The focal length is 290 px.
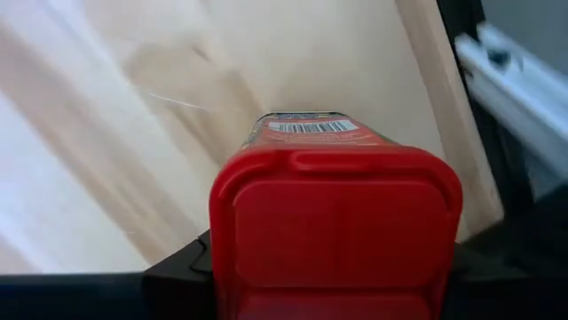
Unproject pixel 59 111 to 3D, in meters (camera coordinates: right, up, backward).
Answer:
(-0.098, 0.022, -0.123)

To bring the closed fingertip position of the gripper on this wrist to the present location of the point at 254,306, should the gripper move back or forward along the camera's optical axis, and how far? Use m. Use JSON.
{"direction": "back", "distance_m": 0.054}

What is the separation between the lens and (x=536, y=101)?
122 mm

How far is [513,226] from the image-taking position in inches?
6.51

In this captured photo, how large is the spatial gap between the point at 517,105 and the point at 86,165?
19.7 cm

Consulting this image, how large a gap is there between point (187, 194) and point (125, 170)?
0.099 ft

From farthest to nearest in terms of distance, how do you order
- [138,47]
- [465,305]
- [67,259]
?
[67,259]
[138,47]
[465,305]

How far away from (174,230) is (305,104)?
9.1 centimetres

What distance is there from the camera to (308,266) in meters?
0.052

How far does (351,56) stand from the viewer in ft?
0.442

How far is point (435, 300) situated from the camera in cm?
5.8

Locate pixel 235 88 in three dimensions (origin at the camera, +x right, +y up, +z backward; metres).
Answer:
(-0.023, 0.034, -0.131)

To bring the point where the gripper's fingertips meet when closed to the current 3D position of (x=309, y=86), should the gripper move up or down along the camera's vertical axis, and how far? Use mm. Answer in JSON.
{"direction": "up", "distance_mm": 55}

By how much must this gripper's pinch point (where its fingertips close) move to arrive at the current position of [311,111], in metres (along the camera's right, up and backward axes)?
(0.002, 0.044, -0.030)

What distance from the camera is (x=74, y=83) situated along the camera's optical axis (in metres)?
0.121

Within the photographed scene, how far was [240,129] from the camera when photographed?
0.448 feet

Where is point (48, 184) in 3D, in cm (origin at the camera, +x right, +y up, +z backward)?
(-10.9, -1.0, -13.1)

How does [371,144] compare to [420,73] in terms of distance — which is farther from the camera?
[420,73]

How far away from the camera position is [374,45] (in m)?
0.135

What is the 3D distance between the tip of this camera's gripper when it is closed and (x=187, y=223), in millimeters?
71

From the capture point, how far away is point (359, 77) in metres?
0.138

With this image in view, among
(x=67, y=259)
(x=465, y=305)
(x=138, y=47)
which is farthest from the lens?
(x=67, y=259)

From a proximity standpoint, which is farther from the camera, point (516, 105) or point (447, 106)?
point (447, 106)

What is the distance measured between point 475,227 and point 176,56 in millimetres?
188

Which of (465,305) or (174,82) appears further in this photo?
(174,82)

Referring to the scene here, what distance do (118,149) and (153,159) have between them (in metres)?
0.016

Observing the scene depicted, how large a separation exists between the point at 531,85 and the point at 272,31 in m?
0.116
